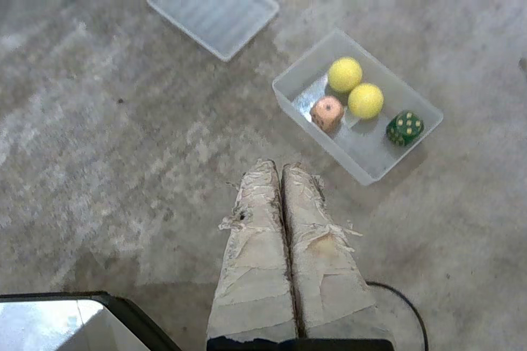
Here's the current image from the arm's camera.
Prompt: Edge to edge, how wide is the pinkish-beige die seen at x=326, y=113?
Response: 6.1 centimetres.

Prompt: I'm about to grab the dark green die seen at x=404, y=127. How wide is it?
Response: 6.3 centimetres.

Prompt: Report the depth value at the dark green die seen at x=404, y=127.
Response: 63.5 centimetres.

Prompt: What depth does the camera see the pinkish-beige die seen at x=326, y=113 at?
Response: 65.7 centimetres.

